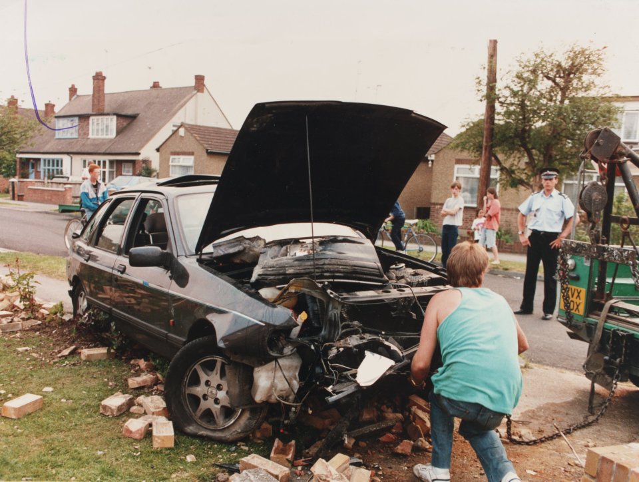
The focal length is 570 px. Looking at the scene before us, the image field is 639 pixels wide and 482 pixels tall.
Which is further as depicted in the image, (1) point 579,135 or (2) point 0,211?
(2) point 0,211

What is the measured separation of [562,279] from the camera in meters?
5.38

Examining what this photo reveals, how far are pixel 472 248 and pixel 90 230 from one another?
4.52 m

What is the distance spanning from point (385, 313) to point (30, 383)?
311 cm

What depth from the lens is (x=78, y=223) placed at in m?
11.2

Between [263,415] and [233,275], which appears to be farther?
[233,275]

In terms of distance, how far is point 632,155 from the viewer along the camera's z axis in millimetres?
4867

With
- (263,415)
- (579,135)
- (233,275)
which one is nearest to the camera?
(263,415)

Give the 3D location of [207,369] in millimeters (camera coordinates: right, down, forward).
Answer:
(-789, 906, 3975)

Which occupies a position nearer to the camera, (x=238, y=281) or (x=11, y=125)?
(x=238, y=281)

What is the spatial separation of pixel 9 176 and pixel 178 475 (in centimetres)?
5452

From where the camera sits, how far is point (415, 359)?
11.0ft

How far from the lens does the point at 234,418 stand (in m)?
3.85

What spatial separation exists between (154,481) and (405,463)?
5.39 feet

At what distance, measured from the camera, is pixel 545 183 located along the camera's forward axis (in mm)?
8070

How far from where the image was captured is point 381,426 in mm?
3998

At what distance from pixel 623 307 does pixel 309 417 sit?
107 inches

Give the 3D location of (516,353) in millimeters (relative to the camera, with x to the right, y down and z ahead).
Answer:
(1131, 647, 3238)

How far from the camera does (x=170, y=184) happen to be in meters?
5.42

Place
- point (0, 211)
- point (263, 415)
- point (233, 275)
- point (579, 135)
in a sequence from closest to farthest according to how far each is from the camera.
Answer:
1. point (263, 415)
2. point (233, 275)
3. point (579, 135)
4. point (0, 211)

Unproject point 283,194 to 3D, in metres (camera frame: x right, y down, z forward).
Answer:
(-0.30, -0.38, 4.68)

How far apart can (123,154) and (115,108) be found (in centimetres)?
883

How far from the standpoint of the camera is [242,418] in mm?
3854
